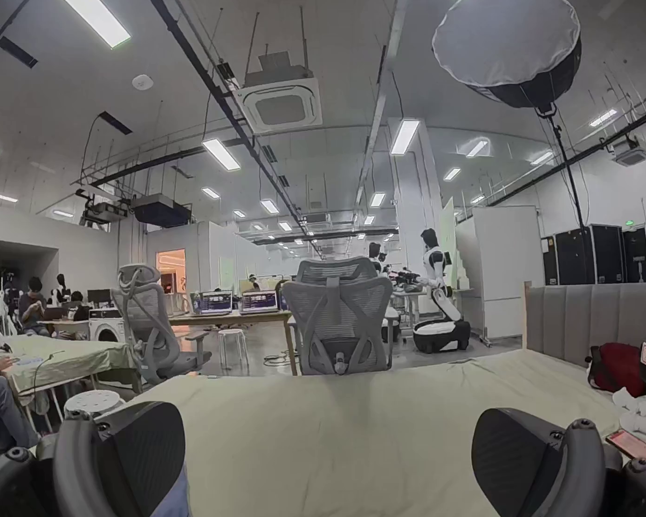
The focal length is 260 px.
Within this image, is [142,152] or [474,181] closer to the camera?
[142,152]

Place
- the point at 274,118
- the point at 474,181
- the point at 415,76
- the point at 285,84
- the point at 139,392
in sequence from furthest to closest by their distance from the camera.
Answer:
the point at 474,181 > the point at 415,76 > the point at 274,118 > the point at 285,84 > the point at 139,392

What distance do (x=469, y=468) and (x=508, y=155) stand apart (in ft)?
29.428

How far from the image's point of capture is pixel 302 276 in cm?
125.2

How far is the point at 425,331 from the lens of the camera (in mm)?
2988

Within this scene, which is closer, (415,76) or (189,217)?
(415,76)

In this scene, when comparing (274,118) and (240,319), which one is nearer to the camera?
(240,319)

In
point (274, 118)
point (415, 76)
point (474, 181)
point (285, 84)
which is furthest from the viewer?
point (474, 181)

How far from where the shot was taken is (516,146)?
6.363m

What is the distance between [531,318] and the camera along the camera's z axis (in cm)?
111.1

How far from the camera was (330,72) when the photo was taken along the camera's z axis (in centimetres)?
451.3

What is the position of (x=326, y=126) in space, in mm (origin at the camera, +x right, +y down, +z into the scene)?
(67, -3435, 6393)

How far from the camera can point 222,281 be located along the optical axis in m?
7.306

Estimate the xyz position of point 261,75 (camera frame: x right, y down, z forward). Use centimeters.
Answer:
(-76.9, -230.5, 278.0)

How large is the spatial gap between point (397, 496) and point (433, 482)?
90 mm

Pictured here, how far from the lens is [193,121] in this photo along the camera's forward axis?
17.720 feet

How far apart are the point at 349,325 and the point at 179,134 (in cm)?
671.9

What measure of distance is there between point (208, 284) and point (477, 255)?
6.397m

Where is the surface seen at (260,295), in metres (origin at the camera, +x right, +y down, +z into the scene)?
(-0.564, 0.330, 2.321)

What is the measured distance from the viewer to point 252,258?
842.5 cm

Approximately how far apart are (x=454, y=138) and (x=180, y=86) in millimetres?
7003

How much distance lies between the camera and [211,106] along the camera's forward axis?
4.913m

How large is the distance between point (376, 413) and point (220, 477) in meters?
0.535
